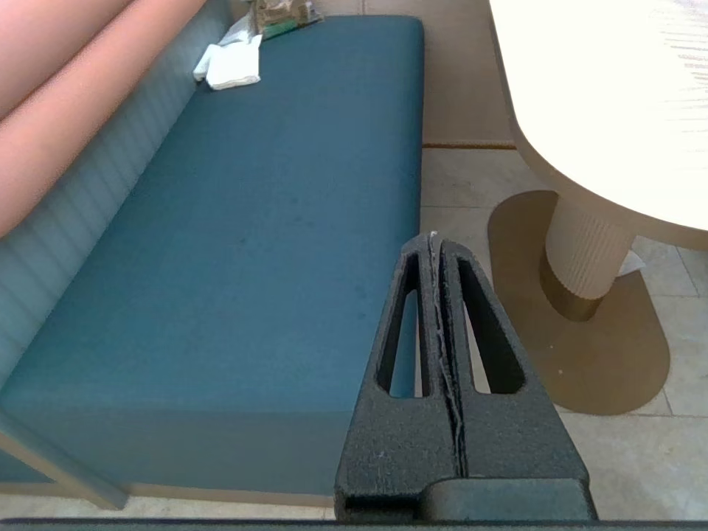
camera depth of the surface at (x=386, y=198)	0.796 m
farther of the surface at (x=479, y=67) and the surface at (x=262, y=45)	the surface at (x=479, y=67)
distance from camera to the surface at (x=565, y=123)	0.419 m
